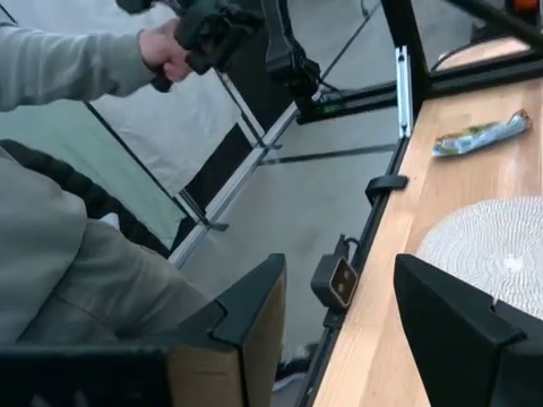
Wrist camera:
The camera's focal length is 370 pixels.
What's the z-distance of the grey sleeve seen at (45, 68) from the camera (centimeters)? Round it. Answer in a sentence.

That's 55 cm.

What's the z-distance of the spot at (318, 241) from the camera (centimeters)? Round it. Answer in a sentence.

That's 181 cm.

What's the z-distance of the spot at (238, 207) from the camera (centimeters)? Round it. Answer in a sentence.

That's 245 cm.

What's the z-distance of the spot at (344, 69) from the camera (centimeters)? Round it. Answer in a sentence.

That's 329 cm.

